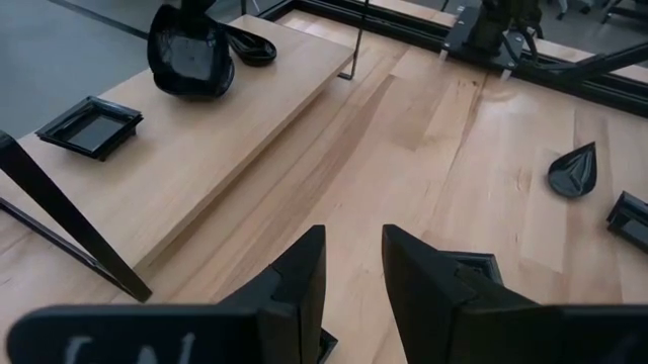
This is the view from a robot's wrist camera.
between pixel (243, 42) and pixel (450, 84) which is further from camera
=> pixel (450, 84)
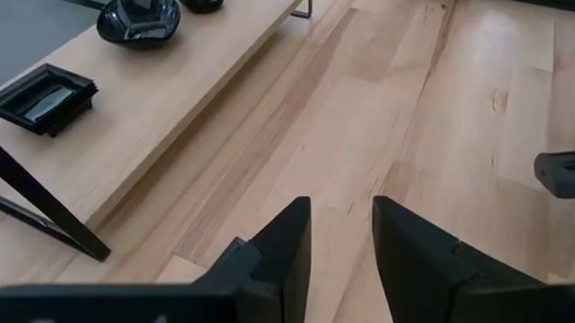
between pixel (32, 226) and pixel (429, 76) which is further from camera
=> pixel (429, 76)
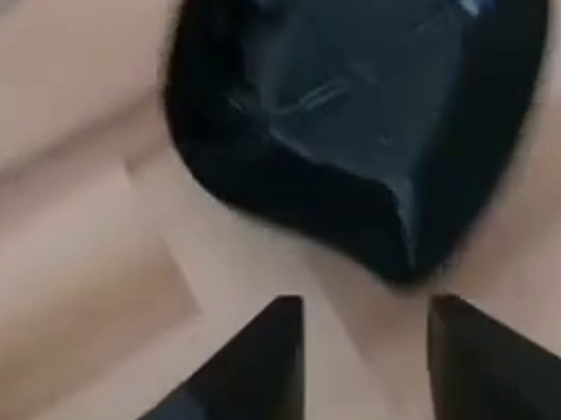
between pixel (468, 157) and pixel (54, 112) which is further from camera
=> pixel (54, 112)
